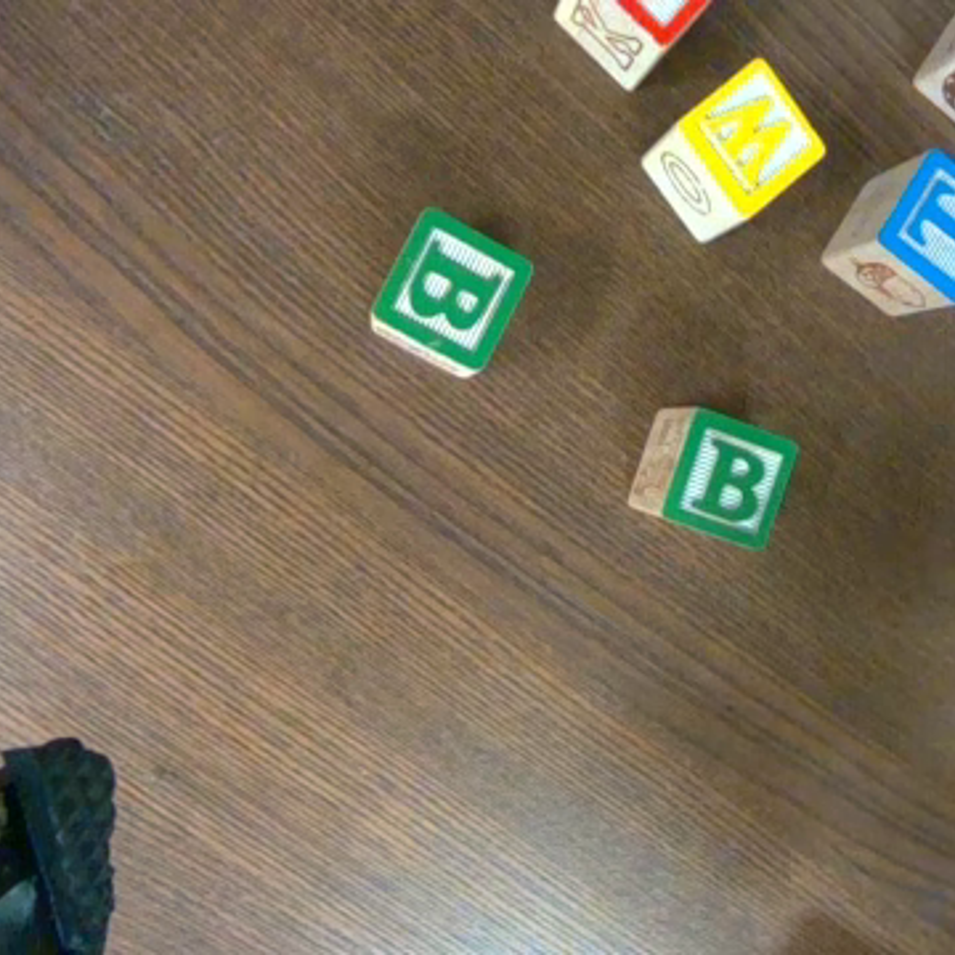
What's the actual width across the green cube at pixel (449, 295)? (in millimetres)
I'd estimate 29 millimetres.
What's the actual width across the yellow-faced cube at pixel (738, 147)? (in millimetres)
I'd estimate 39 millimetres.
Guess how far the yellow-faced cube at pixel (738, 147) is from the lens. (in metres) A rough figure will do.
The depth is 0.22 metres.
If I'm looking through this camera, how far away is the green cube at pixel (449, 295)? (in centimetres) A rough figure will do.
21 centimetres.
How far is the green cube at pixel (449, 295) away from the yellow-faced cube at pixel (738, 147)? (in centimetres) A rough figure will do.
Estimated: 8 centimetres.
